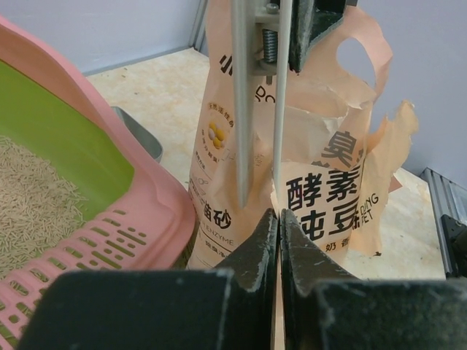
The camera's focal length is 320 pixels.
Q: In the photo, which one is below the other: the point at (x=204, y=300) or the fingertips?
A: the point at (x=204, y=300)
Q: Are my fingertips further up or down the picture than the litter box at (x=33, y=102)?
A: down
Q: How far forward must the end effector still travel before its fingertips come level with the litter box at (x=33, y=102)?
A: 210 mm
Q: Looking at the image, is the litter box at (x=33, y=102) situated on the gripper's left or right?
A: left
